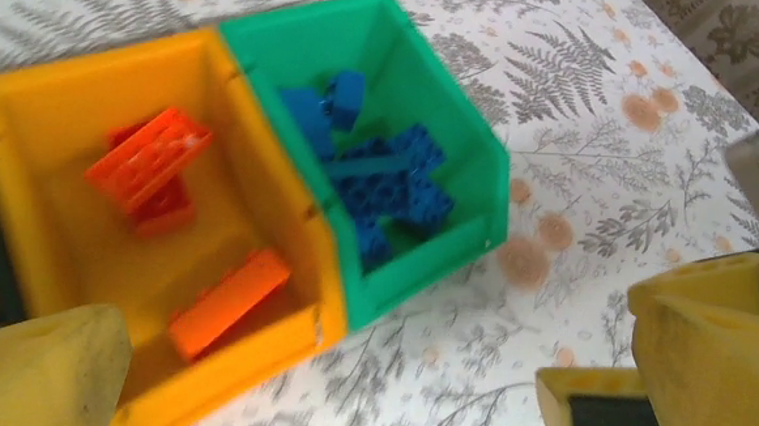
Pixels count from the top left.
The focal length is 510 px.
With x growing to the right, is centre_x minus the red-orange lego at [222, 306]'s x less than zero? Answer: no
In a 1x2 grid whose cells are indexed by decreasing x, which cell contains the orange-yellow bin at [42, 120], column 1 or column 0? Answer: column 1
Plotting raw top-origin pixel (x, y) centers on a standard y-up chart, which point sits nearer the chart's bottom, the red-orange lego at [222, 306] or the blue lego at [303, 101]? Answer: the blue lego
